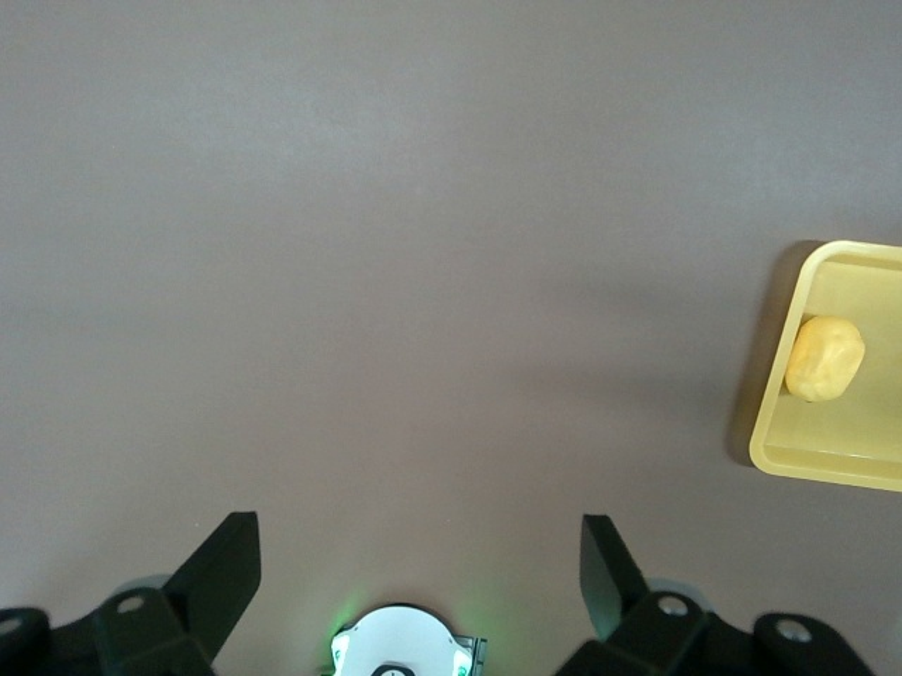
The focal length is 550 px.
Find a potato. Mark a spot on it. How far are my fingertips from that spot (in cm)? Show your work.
Where the fingertips would meet: at (421, 550), depth ≈ 16.4 cm
Potato: at (825, 357), depth ≈ 54.2 cm
Forward = object depth − fingertip depth = 54.2 − 16.4 = 37.8 cm
Right of the fingertips ≈ 38.0 cm
Down from the fingertips ≈ -4.9 cm
Straight-line distance = √(forward² + right² + down²) = √(37.8² + 38.0² + (-4.9)²) = 53.8 cm
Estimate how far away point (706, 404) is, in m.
0.607
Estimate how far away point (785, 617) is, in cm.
10.0
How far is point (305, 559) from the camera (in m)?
0.698
